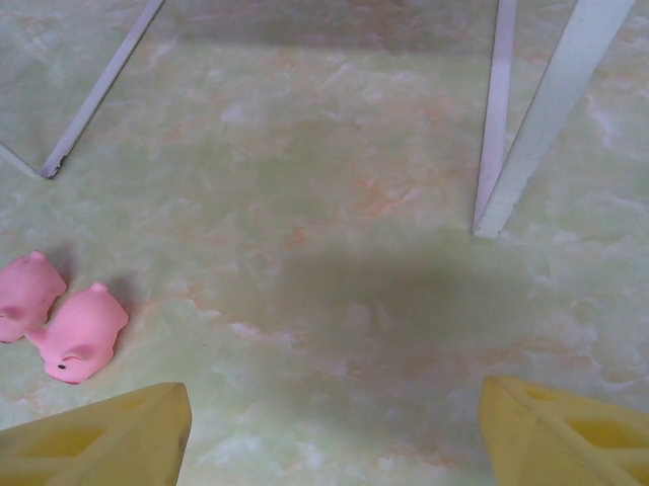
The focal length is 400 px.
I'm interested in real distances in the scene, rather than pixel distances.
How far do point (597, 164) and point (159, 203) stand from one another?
0.847 feet

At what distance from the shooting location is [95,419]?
0.072 meters

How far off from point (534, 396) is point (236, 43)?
1.020 ft

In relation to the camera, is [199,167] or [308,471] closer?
[308,471]

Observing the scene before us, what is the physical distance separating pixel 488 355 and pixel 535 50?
0.209m

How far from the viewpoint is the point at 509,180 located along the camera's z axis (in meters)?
0.158

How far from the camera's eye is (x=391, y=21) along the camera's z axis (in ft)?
0.954

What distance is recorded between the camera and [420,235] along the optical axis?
21.4cm

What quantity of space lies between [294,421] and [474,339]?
0.304 feet

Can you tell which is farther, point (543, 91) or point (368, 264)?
point (368, 264)

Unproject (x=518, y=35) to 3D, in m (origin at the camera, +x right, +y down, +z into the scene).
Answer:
(0.132, -0.144, 0.270)

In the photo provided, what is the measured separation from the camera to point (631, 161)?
0.218 m

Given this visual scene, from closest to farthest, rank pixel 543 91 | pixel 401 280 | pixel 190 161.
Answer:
pixel 543 91 → pixel 401 280 → pixel 190 161

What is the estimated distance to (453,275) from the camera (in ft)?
0.663

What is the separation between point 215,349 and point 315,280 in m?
0.062

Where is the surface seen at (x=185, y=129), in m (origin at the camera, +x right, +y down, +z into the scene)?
(-0.097, -0.079, 0.269)

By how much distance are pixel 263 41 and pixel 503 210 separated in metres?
0.225

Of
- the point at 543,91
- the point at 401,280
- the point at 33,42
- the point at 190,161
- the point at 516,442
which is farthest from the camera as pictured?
the point at 33,42

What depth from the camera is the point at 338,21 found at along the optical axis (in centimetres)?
29.8

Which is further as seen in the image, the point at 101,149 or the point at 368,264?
the point at 101,149

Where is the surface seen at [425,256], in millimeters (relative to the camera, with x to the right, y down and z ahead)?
(52, 7, 209)

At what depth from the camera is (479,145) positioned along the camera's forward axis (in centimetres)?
23.5

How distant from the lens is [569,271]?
0.196 metres
